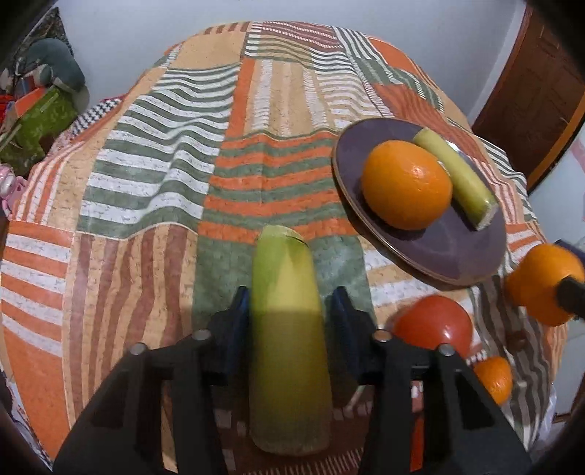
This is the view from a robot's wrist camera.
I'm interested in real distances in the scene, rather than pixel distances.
Judging from the image, how far is the point at 291,377 from the point at 133,105? Tell me briefly.
It's about 27 centimetres.

How much distance separates the camera from the point at 119,331? Tell me briefly.
About 9 centimetres from the camera.

The point at 265,141 or the point at 434,101, farther from camera? Tell me briefly.
The point at 434,101, it's more distant.

Is distance camera to the point at 297,352 smaller than 19 centimetres? Answer yes or no.
Yes.

How far would I have to move to get from the point at 119,331 to the point at 265,141 in a straight line? Tell me briefly.
approx 19 centimetres

